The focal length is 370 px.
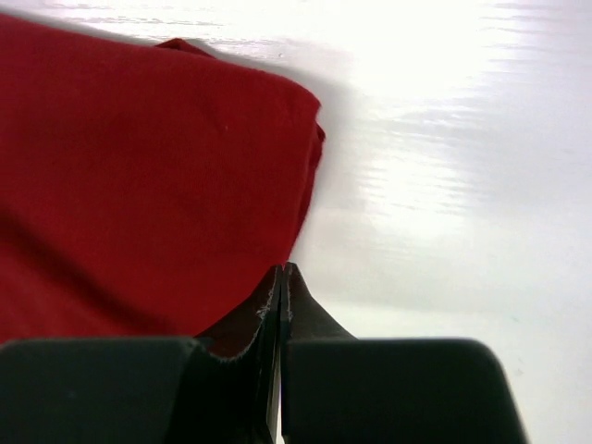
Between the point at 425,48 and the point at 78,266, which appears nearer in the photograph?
the point at 425,48

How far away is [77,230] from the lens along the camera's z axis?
171 mm

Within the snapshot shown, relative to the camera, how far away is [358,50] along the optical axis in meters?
0.152

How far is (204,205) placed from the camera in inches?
6.63

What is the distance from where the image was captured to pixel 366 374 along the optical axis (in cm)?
3.2

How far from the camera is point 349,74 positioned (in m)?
0.157

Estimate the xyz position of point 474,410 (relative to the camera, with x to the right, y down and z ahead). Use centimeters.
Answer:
(1.5, 1.5, 3.0)

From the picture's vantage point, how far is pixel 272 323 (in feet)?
0.295

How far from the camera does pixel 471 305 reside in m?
0.210

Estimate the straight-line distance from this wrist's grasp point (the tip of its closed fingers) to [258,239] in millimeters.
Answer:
30

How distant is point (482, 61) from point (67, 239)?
0.664ft

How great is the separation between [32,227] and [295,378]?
7.37 inches

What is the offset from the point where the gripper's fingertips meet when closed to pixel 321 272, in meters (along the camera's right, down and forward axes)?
(0.018, 0.007, 0.056)

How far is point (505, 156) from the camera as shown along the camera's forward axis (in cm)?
17.0

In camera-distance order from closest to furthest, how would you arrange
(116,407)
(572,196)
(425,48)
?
(116,407)
(425,48)
(572,196)

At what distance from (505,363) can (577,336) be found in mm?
44

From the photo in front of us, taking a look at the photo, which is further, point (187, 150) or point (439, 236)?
point (439, 236)

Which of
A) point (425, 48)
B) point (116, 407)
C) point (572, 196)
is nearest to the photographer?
point (116, 407)

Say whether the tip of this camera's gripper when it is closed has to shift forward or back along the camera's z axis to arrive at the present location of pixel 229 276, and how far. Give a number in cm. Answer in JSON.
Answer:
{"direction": "forward", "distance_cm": 3.0}

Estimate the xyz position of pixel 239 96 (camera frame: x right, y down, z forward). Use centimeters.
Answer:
(-2.4, -5.3, 15.1)

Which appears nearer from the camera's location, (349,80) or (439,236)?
(349,80)

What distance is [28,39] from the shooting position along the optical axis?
0.148 metres

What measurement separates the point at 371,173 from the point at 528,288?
0.114 m

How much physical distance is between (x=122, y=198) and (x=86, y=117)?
0.122 feet

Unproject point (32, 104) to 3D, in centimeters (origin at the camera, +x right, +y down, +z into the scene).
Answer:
(-11.2, -5.1, 15.3)

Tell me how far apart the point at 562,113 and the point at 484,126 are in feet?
0.110

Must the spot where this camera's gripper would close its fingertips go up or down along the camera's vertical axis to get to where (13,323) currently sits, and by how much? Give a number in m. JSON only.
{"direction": "down", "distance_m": 0.033}
